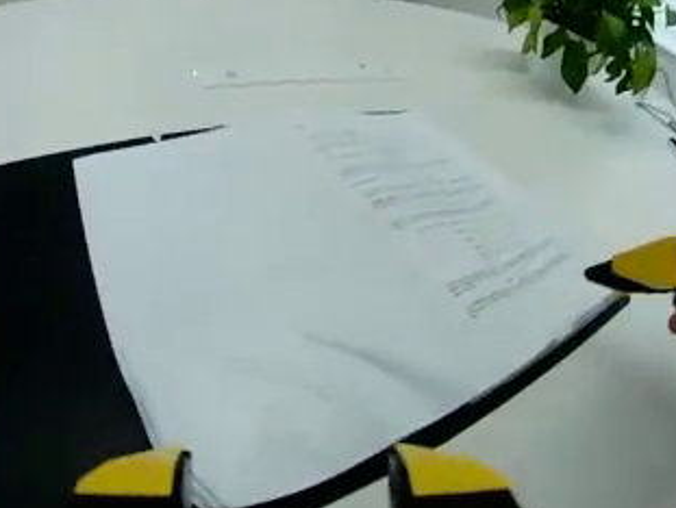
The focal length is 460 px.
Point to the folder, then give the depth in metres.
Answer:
(24,352), 0.196 metres

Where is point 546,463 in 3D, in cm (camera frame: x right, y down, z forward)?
(11.9, 11.7, 21.9)

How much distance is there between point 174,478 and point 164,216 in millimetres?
233

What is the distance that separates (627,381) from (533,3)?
747 millimetres

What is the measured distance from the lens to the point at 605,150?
627 mm

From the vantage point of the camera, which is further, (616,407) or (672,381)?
(672,381)

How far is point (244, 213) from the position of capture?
311mm

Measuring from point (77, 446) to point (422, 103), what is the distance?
1.734ft

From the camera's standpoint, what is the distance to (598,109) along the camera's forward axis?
82.9cm

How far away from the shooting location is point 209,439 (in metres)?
0.189

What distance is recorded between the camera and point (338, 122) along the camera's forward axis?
439 millimetres

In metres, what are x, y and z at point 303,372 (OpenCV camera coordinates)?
(-0.017, 0.060, 0.227)

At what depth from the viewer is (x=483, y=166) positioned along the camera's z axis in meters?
0.441

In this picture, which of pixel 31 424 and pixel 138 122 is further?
pixel 138 122

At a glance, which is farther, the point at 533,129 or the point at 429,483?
the point at 533,129

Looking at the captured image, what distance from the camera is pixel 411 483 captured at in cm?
8.7

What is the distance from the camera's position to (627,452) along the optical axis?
0.231m

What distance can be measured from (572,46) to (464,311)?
2.301 ft
